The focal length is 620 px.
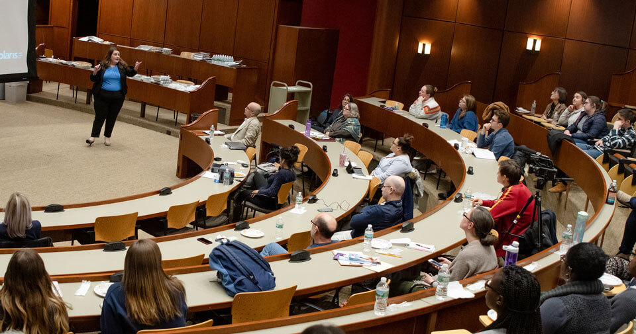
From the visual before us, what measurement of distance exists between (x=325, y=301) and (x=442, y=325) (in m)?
1.27

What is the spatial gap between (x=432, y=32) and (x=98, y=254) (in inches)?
378

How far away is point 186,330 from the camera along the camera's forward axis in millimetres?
3020

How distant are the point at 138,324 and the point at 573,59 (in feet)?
34.7

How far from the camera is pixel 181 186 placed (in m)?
6.56

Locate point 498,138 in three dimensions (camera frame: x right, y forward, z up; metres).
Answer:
(2.31, 7.97, 0.36)

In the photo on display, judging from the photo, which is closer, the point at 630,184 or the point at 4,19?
the point at 630,184

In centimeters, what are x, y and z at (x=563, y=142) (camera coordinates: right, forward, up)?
(328, 833, 33)

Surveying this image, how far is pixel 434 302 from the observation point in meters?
3.66

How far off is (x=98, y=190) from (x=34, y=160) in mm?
1586

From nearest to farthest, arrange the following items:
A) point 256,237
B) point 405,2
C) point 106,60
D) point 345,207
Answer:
point 256,237 < point 345,207 < point 106,60 < point 405,2

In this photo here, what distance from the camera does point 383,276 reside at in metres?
4.45

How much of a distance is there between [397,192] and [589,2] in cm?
785

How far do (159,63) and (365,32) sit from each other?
14.4ft

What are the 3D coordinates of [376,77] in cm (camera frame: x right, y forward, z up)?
(117, 1245, 179)

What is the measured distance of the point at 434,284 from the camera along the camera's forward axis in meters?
4.09

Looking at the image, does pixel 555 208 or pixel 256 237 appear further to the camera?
pixel 555 208

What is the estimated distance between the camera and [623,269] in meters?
4.52

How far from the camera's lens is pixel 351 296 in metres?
3.78

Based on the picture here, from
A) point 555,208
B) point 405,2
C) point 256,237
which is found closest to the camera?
point 256,237

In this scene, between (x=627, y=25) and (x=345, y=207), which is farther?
(x=627, y=25)

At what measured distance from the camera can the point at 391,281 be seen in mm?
4676

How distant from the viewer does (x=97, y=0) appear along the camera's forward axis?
52.4 ft
